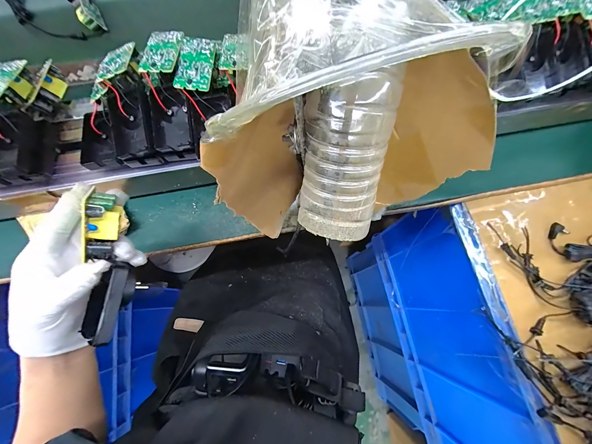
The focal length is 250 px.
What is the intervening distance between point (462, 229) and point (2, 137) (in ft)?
1.883

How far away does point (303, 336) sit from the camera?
1.257ft

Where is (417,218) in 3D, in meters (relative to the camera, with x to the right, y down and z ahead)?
(0.236, -0.006, 0.495)

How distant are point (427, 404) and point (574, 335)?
0.380 meters

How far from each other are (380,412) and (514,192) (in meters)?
0.926

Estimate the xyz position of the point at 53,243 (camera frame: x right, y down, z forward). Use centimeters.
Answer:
(-20.8, 1.9, 21.8)

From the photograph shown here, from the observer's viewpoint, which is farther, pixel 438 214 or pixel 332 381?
pixel 438 214

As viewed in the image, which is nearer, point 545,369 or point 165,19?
point 545,369

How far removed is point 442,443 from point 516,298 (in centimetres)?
43.8

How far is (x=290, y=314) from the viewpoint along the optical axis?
46.7 centimetres

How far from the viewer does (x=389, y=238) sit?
2.109 ft

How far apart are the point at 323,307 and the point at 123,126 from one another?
41.8cm

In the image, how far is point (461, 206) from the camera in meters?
0.375

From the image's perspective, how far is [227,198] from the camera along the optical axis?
22.9 centimetres

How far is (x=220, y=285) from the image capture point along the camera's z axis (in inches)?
19.57

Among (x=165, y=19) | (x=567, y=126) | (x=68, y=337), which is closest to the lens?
(x=68, y=337)

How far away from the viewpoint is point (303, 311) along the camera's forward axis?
473 mm

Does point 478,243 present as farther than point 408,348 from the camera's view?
No

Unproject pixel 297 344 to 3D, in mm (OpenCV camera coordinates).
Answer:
(3, 178, 368)

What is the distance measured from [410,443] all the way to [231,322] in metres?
0.744

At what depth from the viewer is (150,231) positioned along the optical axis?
344 mm

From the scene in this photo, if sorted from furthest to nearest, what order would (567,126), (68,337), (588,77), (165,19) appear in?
(165,19)
(567,126)
(588,77)
(68,337)

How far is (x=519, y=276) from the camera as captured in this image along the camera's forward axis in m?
0.339
